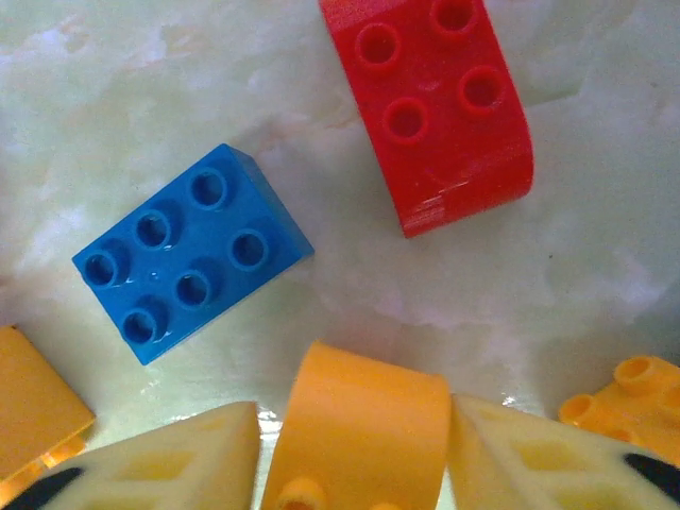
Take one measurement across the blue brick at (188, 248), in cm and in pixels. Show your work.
True size ≈ 3.1 cm
Opposite edges: (153, 196), (228, 308)
Apparent size = √((228 - 153)² + (308 - 196)²) = 135 px
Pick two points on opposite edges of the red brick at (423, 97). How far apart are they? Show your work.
True size ≈ 3.1 cm
Opposite edges: (363, 120), (505, 67)
Apparent size = √((505 - 363)² + (120 - 67)²) = 152 px
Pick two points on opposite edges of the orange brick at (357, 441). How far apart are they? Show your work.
True size ≈ 3.0 cm
Opposite edges: (283, 424), (445, 463)
Apparent size = √((445 - 283)² + (463 - 424)²) = 167 px
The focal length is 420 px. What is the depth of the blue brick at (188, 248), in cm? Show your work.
Depth = focal length × true size / apparent size = 420 × 3.1 / 135 = 9.6 cm
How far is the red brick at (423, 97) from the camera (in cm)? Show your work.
Depth = focal length × true size / apparent size = 420 × 3.1 / 152 = 8.6 cm
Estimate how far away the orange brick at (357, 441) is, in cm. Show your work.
Depth = focal length × true size / apparent size = 420 × 3.0 / 167 = 7.5 cm
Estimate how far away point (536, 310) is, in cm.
10.6
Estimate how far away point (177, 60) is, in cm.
11.2
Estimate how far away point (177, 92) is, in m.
0.11
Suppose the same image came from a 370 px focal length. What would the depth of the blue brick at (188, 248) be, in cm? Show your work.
Depth = focal length × true size / apparent size = 370 × 3.1 / 135 = 8.5 cm
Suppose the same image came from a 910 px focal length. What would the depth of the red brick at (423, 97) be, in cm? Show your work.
Depth = focal length × true size / apparent size = 910 × 3.1 / 152 = 18.6 cm
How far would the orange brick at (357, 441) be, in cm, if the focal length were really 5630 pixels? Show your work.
Depth = focal length × true size / apparent size = 5630 × 3.0 / 167 = 101.1 cm
